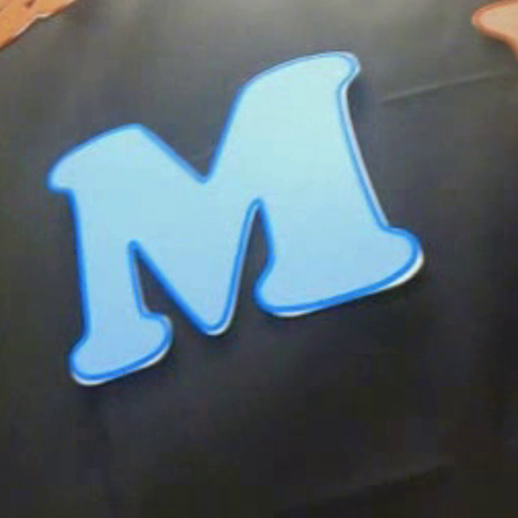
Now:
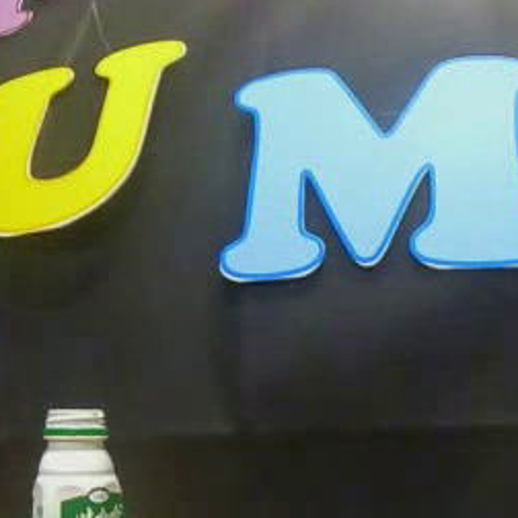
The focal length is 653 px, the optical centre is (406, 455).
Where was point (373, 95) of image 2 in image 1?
[184, 139]
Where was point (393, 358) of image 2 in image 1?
[275, 426]
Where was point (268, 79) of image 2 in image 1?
[77, 151]
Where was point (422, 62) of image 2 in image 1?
[230, 87]
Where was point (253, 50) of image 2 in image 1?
[61, 124]
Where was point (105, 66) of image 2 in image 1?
out of view
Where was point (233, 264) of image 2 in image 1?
[84, 366]
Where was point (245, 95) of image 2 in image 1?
[58, 176]
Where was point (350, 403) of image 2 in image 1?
[243, 486]
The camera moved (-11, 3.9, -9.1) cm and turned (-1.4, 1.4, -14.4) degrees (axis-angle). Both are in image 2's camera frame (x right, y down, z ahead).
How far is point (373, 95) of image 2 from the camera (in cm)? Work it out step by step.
Same point in image 1: (184, 139)
Lens distortion: too large to triangulate
Depth by eye ≈ 68.2 cm
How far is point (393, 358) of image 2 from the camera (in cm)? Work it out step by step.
Same point in image 1: (275, 426)
Lens distortion: too large to triangulate
Depth by eye ≈ 68.3 cm
